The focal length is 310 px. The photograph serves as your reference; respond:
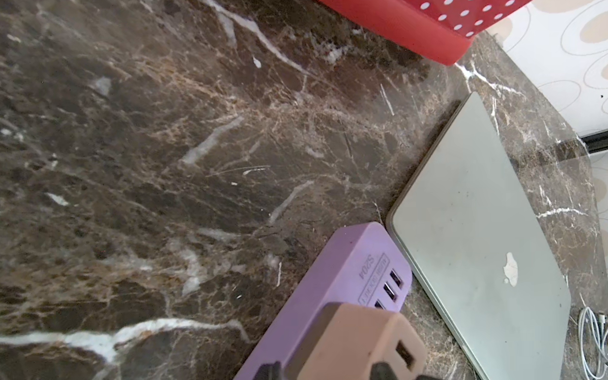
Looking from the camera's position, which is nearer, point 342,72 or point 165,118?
point 165,118

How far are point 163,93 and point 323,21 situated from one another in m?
0.134

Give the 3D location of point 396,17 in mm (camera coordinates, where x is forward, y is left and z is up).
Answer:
(229, -69, 118)

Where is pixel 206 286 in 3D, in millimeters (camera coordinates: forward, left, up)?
(153, 47, -45)

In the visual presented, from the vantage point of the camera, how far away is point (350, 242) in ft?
0.572

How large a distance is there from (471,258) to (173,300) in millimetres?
242

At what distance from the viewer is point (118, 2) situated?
0.157m

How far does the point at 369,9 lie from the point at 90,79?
173 millimetres

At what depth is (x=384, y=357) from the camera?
106mm

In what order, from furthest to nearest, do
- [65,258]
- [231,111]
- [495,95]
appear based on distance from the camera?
[495,95]
[231,111]
[65,258]

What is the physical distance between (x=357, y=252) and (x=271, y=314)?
5.6 centimetres

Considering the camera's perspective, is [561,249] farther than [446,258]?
Yes

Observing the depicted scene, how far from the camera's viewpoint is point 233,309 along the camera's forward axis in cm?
15.8

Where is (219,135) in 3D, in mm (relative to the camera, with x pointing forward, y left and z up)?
(172, 45, 27)

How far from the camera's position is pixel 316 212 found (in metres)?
0.199

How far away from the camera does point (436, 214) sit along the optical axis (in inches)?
9.82

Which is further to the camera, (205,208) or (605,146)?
(605,146)

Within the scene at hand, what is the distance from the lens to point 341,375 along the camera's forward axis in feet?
0.354

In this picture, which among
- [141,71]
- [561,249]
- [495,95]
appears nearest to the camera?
[141,71]

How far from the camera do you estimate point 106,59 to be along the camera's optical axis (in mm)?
149

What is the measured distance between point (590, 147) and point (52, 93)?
3.016 feet

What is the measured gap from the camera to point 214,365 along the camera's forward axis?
0.148 meters

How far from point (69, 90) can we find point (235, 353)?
13.3 cm
